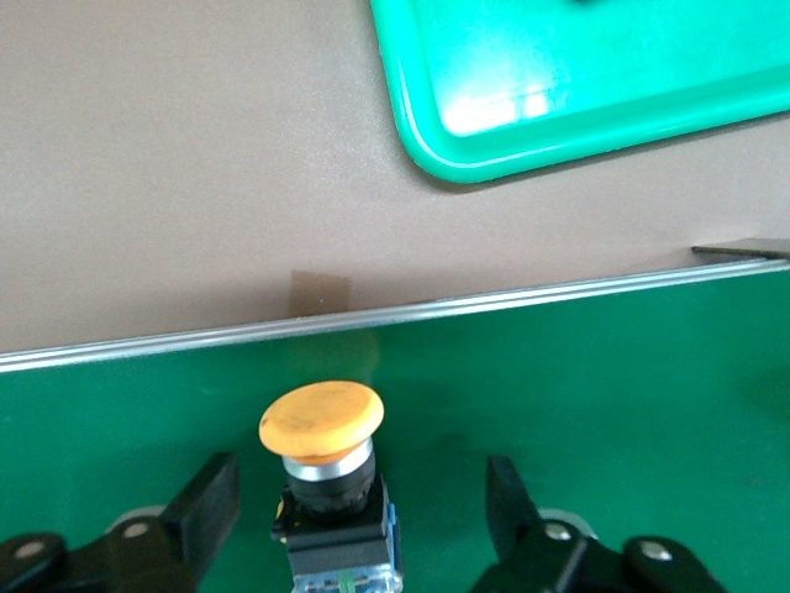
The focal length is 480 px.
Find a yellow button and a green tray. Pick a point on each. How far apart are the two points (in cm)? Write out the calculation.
Yellow button: at (319, 420), depth ≈ 14.3 cm
Green tray: at (506, 87), depth ≈ 22.0 cm
Gap across the image ≈ 15.3 cm
Depth gap = 22.0 − 14.3 = 7.7 cm
Distance = √(gap across the image² + depth gap²) = √(15.3² + 7.7²) = 17.1 cm
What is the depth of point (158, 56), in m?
0.21
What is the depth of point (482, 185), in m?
0.23
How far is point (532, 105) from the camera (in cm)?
22.2
